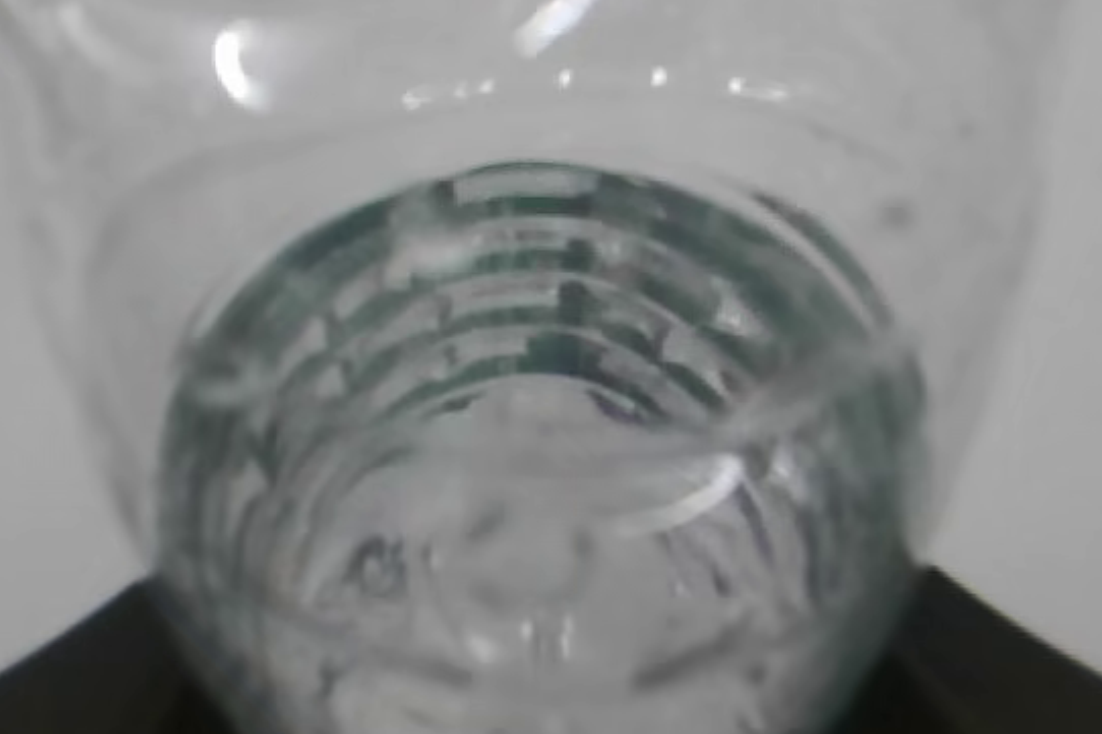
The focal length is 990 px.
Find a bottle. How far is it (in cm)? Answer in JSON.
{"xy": [519, 125], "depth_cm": 35.2}
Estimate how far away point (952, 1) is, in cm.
40.3
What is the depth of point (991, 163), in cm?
32.3
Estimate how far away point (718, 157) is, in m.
0.33
